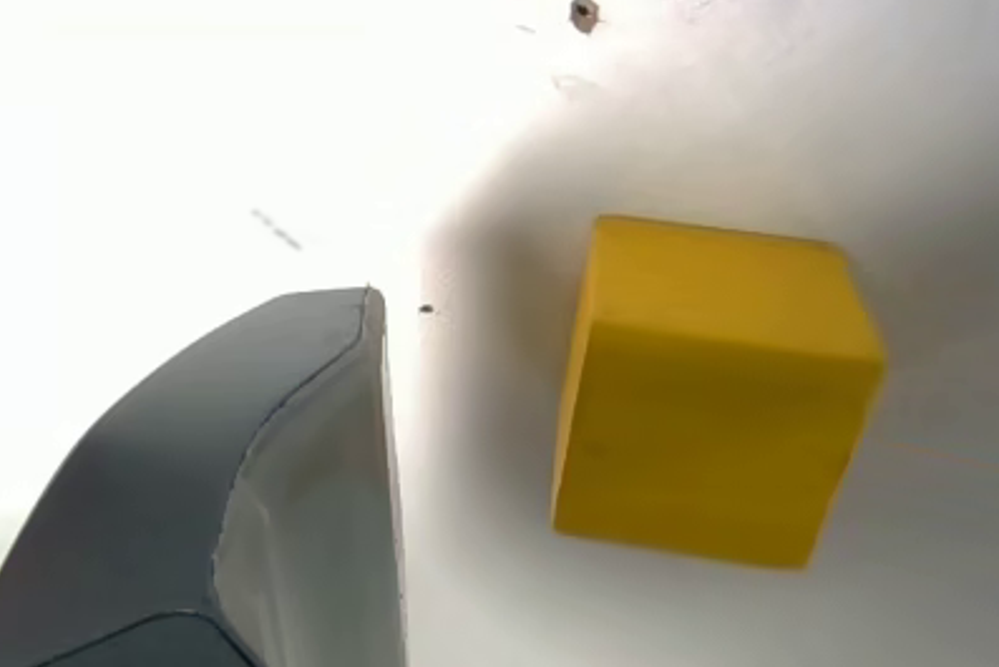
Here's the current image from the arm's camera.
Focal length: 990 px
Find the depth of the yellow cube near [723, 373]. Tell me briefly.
In camera coordinates, the yellow cube near [723, 373] has a depth of 5.4 in.
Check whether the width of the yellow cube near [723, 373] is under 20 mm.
Nope
